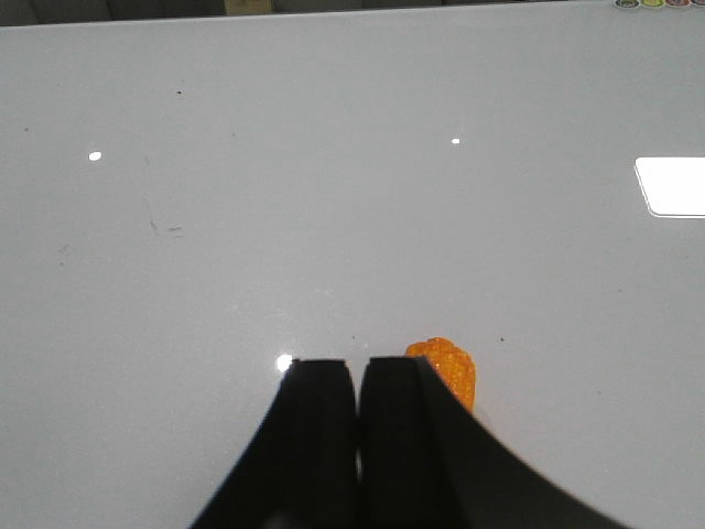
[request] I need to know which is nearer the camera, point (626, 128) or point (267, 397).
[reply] point (267, 397)
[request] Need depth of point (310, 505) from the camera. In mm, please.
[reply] 73
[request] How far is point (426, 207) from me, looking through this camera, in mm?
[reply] 456
